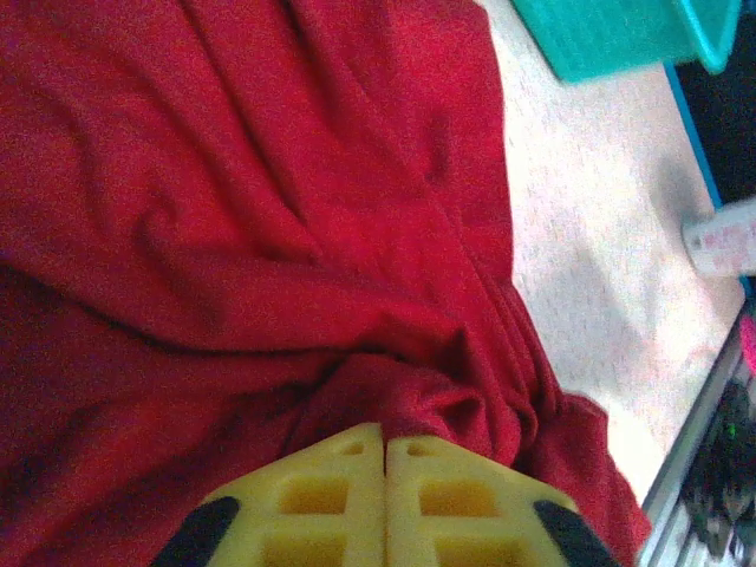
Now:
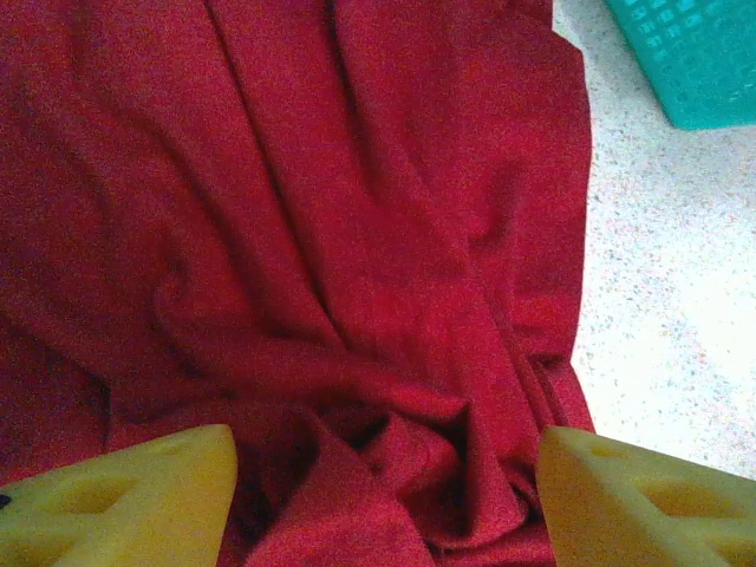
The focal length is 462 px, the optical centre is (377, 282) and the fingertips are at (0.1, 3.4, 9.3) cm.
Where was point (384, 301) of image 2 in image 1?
[359, 227]
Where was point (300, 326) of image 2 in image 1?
[290, 250]
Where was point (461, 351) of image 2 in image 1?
[435, 271]
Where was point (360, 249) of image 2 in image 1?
[330, 179]
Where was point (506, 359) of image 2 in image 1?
[475, 277]
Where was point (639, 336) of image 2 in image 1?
[560, 261]
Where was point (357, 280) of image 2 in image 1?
[331, 208]
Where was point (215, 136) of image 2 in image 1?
[185, 73]
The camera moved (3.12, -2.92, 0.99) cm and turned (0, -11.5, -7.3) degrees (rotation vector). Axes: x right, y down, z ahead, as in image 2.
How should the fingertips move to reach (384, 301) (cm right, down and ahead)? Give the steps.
Match in image 1: (359, 227)
Lens distortion: small
Corrected for the turn = (359, 227) rotated by (0, 11.5, 7.3) degrees = (459, 230)
Parallax in x = 459 - 384 = 75 px
Pixels from centre = 459 - 377 = 82 px
Depth = (focal length * move right - pixels from centre * move ahead) / parallax = (462 * 3.12 - 82 * 0.99) / 75 = (1441.44 - 81.18) / 75 = 1360.26 / 75 = 18.1 cm
Right of the camera = (x - centre x) * depth / focal length = (384 - 377) * 18.1 / 462 = 0.3 cm
Down from the camera = (y - centre y) * depth / focal length = (301 - 282) * 18.1 / 462 = 0.7 cm
From the fingertips = (right, down, depth) - fingertips = (0.3, 0.7, 18.1) - (0.1, 3.4, 9.3) = (0.2, -2.7, 8.8) cm
Between the fingers? no
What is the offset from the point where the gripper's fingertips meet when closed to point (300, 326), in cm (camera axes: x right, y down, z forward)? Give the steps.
Match in image 1: (290, 250)
Lens distortion: small
Corrected for the turn = (290, 250) rotated by (0, 11.5, 7.3) degrees = (388, 246)
Parallax in x = 388 - 300 = 88 px
Pixels from centre = 388 - 377 = 11 px
Depth = (focal length * move right - pixels from centre * move ahead) / parallax = (462 * 3.12 - 11 * 0.99) / 88 = (1441.44 - 10.89) / 88 = 1430.55 / 88 = 16.3 cm
Right of the camera = (x - centre x) * depth / focal length = (300 - 377) * 16.3 / 462 = -2.7 cm
Down from the camera = (y - centre y) * depth / focal length = (326 - 282) * 16.3 / 462 = 1.6 cm
From the fingertips = (right, down, depth) - fingertips = (-2.7, 1.6, 16.3) - (0.1, 3.4, 9.3) = (-2.8, -1.8, 7.0) cm
Between the fingers? no
